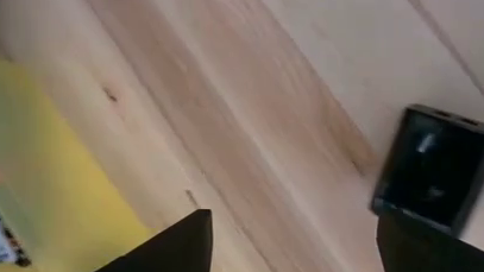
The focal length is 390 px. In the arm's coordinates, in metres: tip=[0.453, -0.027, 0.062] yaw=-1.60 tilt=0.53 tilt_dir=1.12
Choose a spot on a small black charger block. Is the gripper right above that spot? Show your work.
Small black charger block: at (446, 145)
Going straight down, the gripper lands at: (357, 186)
Offset right in the picture ≈ 0.034 m
Offset up in the picture ≈ 0.022 m
Picture right, in the arm's axes = (cos(yaw), sin(yaw)) = (cos(-1.60), sin(-1.60)) = (-0.029, -1.000)
Picture up, in the arm's axes = (-sin(yaw), cos(yaw)) = (1.000, -0.029)
Move = offset right · picture right + offset up · picture up = 0.034 · (-0.029, -1.000) + 0.022 · (1.000, -0.029) = (0.021, -0.035) m
Goal = tip + move = (0.453, -0.027) + (0.021, -0.035) = (0.474, -0.062) m
Distance to move = √(0.021² + (-0.035)²) = 0.041 m
Lined up (within 0.02 m)? 0.041 ≥ 0.02, so no
